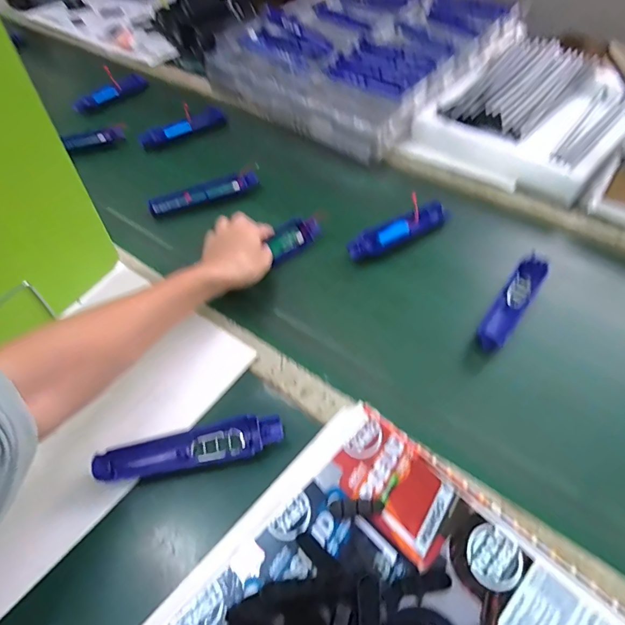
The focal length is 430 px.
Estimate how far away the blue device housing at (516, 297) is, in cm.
53.3
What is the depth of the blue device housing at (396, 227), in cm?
61.2
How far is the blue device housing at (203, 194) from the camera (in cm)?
67.0
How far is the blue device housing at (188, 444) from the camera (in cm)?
41.6
